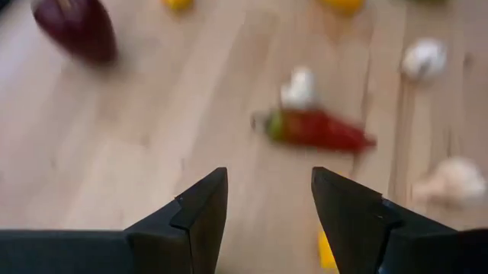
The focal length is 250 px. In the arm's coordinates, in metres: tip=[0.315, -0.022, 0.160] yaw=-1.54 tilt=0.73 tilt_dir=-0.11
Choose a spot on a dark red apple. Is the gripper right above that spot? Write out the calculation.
Dark red apple: at (73, 20)
Going straight down, the gripper lands at: (236, 214)
Error right in the image ≈ -0.171 m
Error up in the image ≈ 0.178 m
Image right, in the arm's axes = (cos(yaw), sin(yaw)) = (cos(-1.54), sin(-1.54)) = (0.031, -1.000)
Image up, in the arm's axes = (-sin(yaw), cos(yaw)) = (1.000, 0.031)
Move = error right × image right + error up × image up = -0.171 × (0.031, -1.000) + 0.178 × (1.000, 0.031) = (0.173, 0.177) m
Target = tip + move = (0.315, -0.022) + (0.173, 0.177) = (0.488, 0.155) m
Length of the move = √(0.173² + 0.177²) = 0.248 m
Lined up (within 0.02 m)? 0.248 ≥ 0.02, so no
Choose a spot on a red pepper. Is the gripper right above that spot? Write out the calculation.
Red pepper: at (302, 128)
Going straight down, the gripper lands at: (236, 214)
Error right in the image ≈ 0.069 m
Error up in the image ≈ 0.089 m
Image right, in the arm's axes = (cos(yaw), sin(yaw)) = (cos(-1.54), sin(-1.54)) = (0.031, -1.000)
Image up, in the arm's axes = (-sin(yaw), cos(yaw)) = (1.000, 0.031)
Move = error right × image right + error up × image up = 0.069 × (0.031, -1.000) + 0.089 × (1.000, 0.031) = (0.091, -0.066) m
Target = tip + move = (0.315, -0.022) + (0.091, -0.066) = (0.406, -0.088) m
Length of the move = √(0.091² + (-0.066)²) = 0.112 m
Lined up (within 0.02 m)? 0.112 ≥ 0.02, so no
